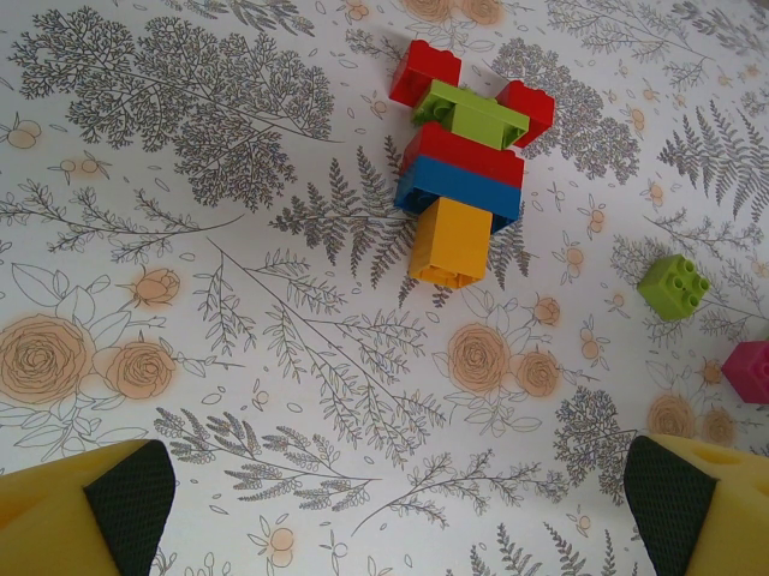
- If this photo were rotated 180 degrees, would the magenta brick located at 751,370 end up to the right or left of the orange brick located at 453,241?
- Left.
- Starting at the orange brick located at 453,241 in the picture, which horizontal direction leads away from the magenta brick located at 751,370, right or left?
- Left.
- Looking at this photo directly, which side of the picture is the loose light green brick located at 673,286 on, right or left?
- Right.
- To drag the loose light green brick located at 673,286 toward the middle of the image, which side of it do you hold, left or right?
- Left.
